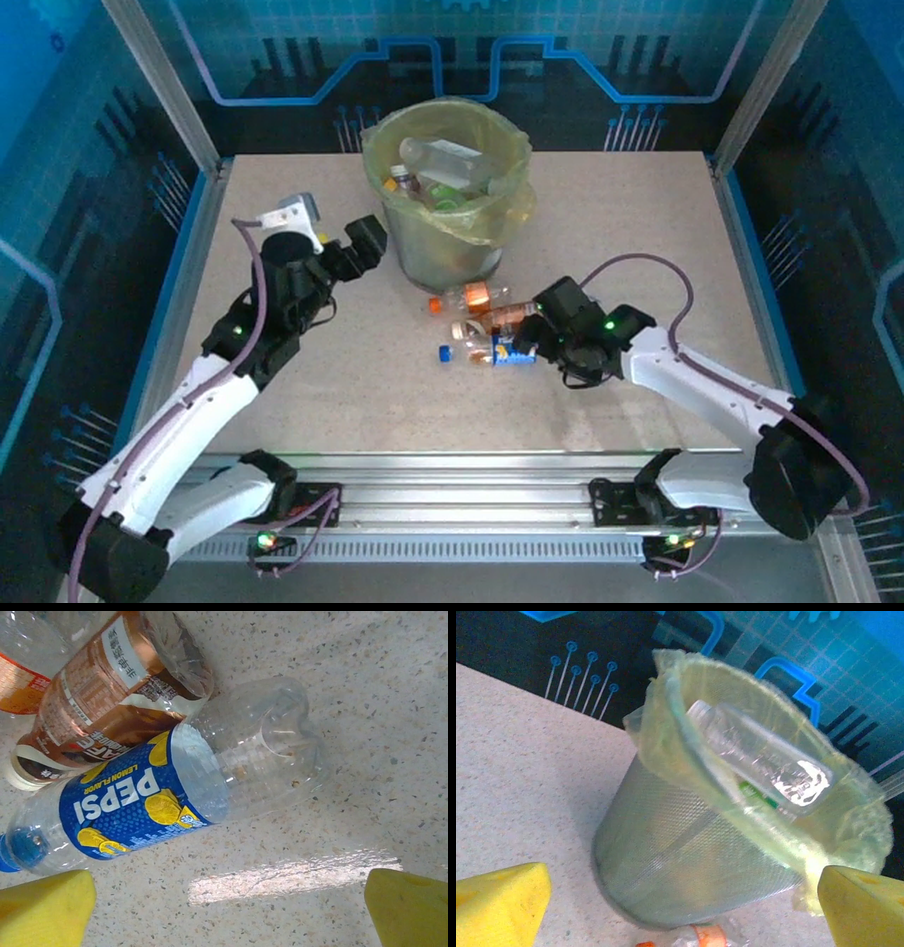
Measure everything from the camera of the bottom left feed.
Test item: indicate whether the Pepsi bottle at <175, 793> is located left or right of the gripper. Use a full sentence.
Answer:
To reach the Pepsi bottle at <175, 793>, the hand has to go left.
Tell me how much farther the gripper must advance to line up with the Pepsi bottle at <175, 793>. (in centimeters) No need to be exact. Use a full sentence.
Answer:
The forward offset of the Pepsi bottle at <175, 793> from the gripper's fingertips along the gripper's pointing direction is 4 cm.
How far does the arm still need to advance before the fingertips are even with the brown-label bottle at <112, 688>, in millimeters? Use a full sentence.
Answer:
Along the tool axis, the brown-label bottle at <112, 688> sits beyond the tool tip by 63 mm.
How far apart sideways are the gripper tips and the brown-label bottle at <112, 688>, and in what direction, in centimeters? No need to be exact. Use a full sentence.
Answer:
With respect to the gripper tips, the lateral displacement of the brown-label bottle at <112, 688> is 5 cm left.
